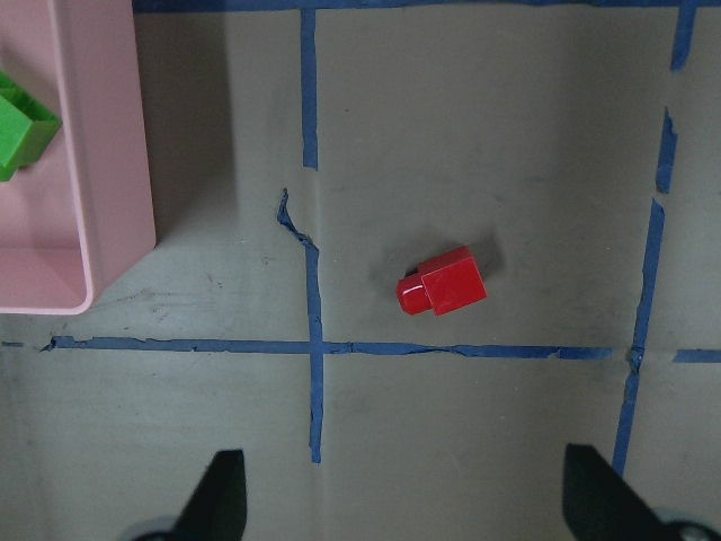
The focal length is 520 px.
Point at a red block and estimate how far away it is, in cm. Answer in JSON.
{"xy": [446, 284], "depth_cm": 34.5}
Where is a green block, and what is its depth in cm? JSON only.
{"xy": [28, 126], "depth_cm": 33.0}
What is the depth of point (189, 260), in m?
0.383
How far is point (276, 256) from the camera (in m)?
0.379
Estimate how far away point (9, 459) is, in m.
0.441
